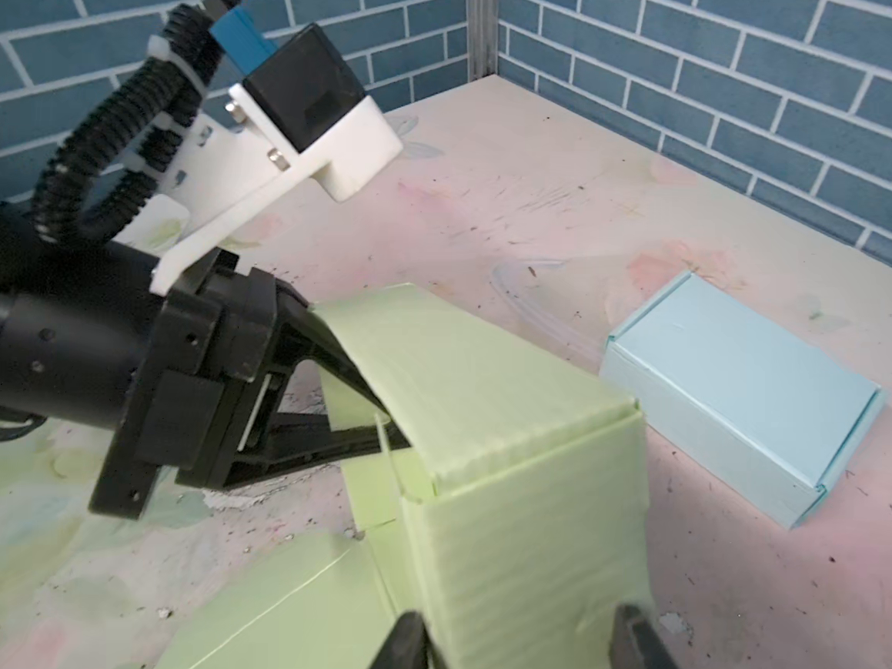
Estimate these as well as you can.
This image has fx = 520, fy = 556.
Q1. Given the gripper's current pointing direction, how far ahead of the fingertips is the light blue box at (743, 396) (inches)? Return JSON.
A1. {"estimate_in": 8.5}

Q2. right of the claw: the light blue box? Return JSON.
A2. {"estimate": true}

